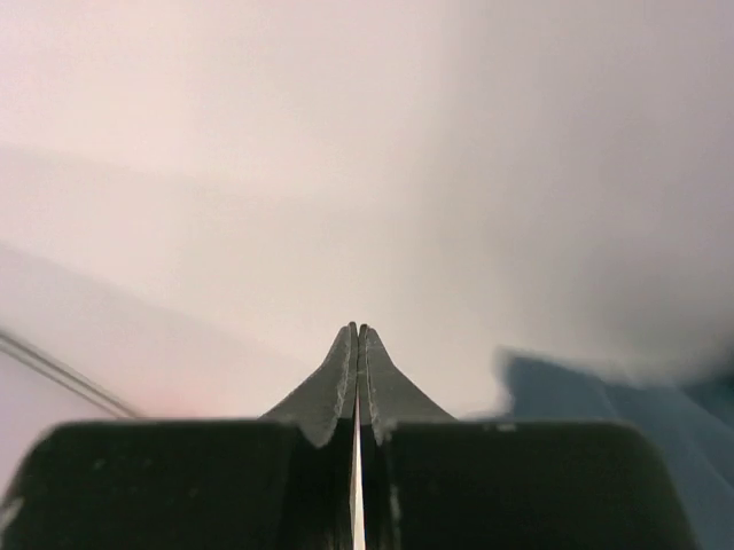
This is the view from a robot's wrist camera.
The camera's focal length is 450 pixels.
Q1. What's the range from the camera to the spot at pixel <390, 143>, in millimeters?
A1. 369

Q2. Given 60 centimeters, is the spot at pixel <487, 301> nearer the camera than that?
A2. Yes

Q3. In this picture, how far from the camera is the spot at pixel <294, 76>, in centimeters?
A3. 35.1

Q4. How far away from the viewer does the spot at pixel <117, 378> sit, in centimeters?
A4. 87.8

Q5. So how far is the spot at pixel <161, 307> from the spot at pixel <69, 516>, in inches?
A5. 26.4

